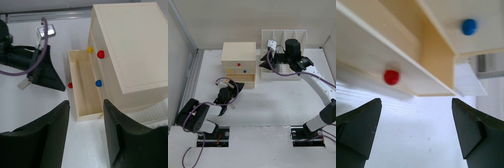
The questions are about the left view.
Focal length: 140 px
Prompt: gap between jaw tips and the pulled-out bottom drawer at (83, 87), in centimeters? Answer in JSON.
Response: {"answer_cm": 34}

